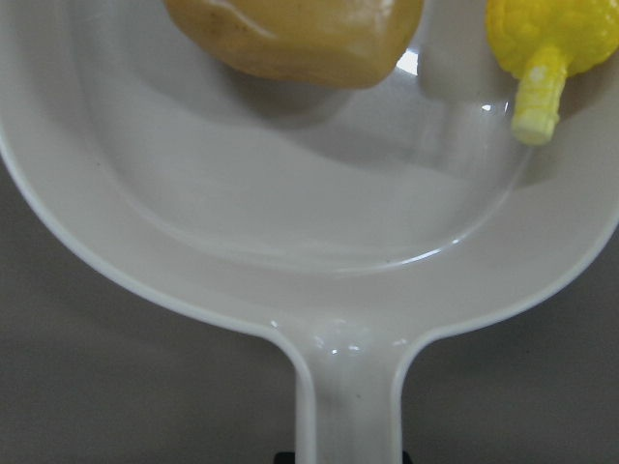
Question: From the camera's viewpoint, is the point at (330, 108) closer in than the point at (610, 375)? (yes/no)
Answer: Yes

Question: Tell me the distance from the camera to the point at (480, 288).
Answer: Approximately 6.4 in

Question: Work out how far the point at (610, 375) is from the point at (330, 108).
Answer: Approximately 7.5 in

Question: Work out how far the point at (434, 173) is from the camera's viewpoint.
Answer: Approximately 7.8 in

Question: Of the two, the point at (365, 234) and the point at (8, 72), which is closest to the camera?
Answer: The point at (8, 72)

